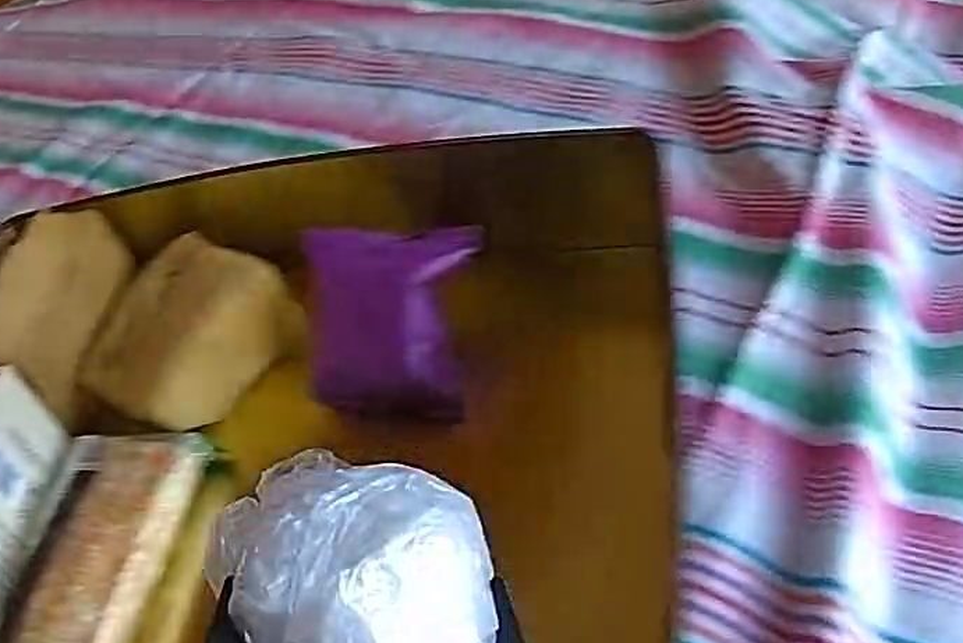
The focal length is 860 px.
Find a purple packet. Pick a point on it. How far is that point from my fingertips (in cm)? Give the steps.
Where the fingertips would meet: at (369, 605), depth ≈ 12.9 cm
Purple packet: at (383, 357), depth ≈ 26.3 cm
Forward = object depth − fingertip depth = 26.3 − 12.9 = 13.4 cm
Right of the fingertips ≈ 0.6 cm
Down from the fingertips ≈ -4.0 cm
Straight-line distance = √(forward² + right² + down²) = √(13.4² + 0.6² + (-4.0)²) = 14.0 cm
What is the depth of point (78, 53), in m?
0.58
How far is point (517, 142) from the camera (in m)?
0.26
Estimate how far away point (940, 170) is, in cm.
27.0
